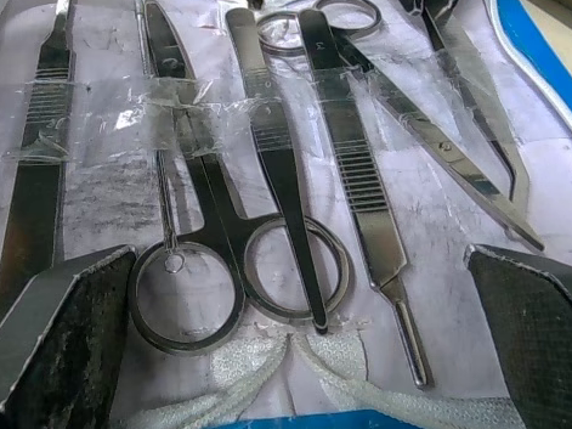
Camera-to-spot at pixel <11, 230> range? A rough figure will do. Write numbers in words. Ten centimetres.
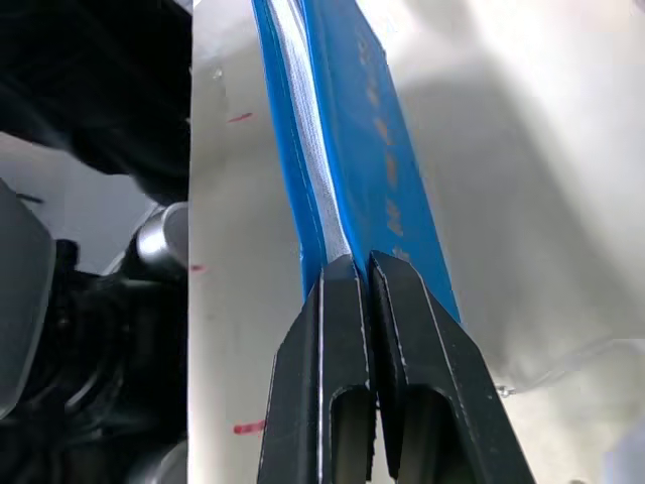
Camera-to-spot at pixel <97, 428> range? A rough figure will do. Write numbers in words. Twenty-eight centimetres.
